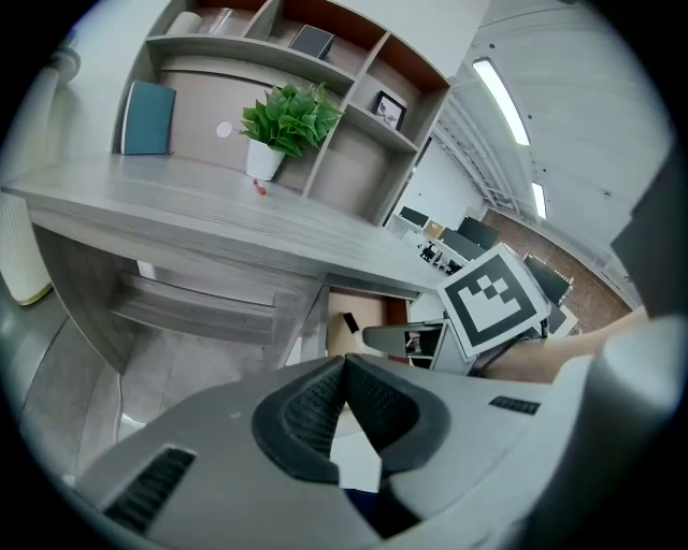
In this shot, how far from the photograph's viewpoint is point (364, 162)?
0.496 meters

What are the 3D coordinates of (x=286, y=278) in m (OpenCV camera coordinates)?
(-0.072, 0.010, 0.203)

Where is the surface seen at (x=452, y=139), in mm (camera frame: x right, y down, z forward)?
(2256, -2732, 2410)

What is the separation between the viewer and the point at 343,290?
30.9 centimetres

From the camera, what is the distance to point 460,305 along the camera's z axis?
105mm

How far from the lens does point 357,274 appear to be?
0.173 meters

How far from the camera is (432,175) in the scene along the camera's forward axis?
3116 millimetres

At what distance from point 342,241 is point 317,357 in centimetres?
16.0

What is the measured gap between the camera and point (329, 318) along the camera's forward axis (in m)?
0.273

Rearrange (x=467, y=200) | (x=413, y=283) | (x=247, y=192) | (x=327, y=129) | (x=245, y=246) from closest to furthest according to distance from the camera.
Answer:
(x=245, y=246) < (x=413, y=283) < (x=247, y=192) < (x=327, y=129) < (x=467, y=200)

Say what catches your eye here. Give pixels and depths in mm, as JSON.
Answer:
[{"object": "drawer", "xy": [371, 317], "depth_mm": 324}]

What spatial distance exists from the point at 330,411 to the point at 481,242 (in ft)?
8.684

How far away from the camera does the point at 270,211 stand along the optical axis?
0.669 ft

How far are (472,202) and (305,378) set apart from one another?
5.516 meters

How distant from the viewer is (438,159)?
114.93 inches

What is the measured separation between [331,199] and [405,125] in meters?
0.389

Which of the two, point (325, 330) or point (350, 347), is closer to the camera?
point (325, 330)

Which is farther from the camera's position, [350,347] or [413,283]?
[350,347]
